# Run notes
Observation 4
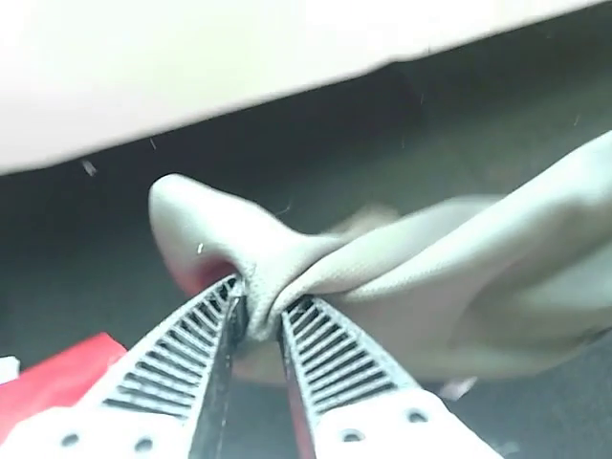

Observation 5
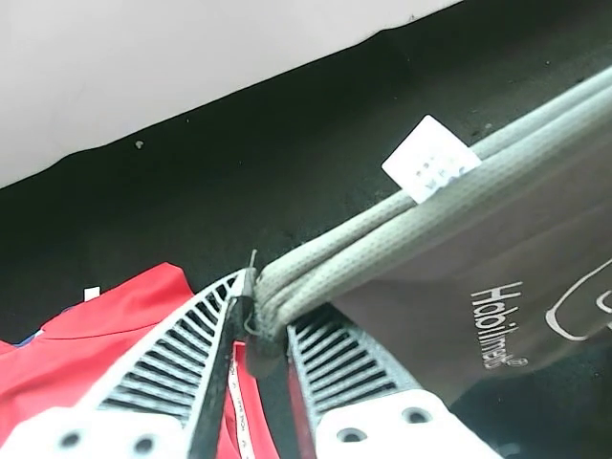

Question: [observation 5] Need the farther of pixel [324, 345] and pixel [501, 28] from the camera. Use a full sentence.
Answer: When pixel [324, 345] and pixel [501, 28] are compared by camera distance, the farther is pixel [501, 28].

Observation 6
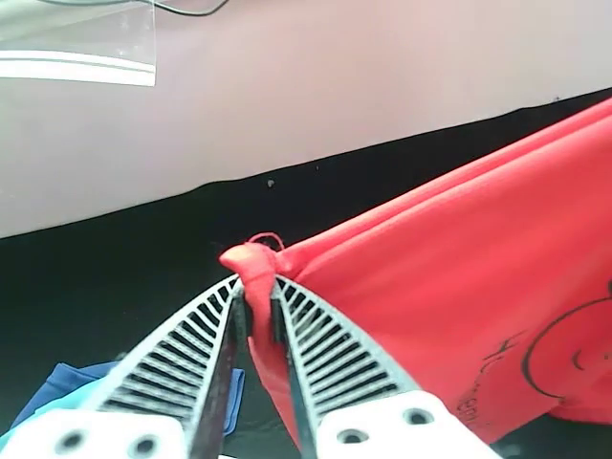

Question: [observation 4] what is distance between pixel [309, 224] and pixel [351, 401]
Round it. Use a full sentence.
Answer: The 3D distance between pixel [309, 224] and pixel [351, 401] comes to 35 cm.

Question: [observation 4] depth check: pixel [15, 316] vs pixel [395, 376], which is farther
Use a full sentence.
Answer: Of the two, pixel [15, 316] and pixel [395, 376], the farther is pixel [15, 316].

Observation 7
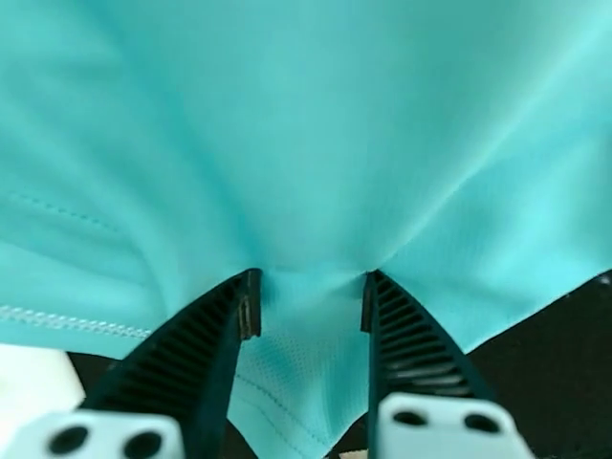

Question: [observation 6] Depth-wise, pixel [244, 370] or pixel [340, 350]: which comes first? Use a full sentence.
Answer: In the comparison between pixel [244, 370] and pixel [340, 350], the closer to the camera is pixel [340, 350].

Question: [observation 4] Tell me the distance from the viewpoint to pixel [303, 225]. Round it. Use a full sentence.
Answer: The image puts pixel [303, 225] at a depth of 43 cm.

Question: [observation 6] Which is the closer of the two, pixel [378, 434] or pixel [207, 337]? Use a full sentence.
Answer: Of pixel [378, 434] and pixel [207, 337], nearest the camera position is pixel [378, 434].

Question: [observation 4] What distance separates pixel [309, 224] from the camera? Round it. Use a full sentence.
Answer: Pixel [309, 224] lies at roughly 43 cm from the camera.

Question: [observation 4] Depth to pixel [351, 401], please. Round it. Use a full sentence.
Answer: The image puts pixel [351, 401] at a depth of 8 cm.

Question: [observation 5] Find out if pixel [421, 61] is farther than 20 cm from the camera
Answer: yes

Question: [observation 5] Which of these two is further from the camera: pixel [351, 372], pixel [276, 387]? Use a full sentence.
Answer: As for pixel [351, 372] and pixel [276, 387], the farther away is pixel [276, 387].

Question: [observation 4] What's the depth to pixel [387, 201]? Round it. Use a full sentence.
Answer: Relative to the camera, pixel [387, 201] sits at a depth of 45 cm.

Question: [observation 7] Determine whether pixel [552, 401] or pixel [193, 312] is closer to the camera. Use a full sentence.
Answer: The nearer to the camera, of pixel [552, 401] and pixel [193, 312], is pixel [193, 312].

